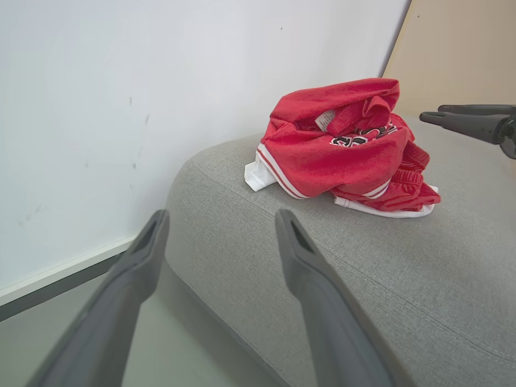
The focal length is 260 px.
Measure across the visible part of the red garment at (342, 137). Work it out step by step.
Actual size: about 15.1 cm
Edge pixels: (333, 85), (353, 200)
Size in the image = sqrt((353 - 333)^2 + (200 - 85)^2) = 117 px
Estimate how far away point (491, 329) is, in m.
0.24
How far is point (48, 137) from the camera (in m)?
0.39
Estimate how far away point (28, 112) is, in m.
0.36
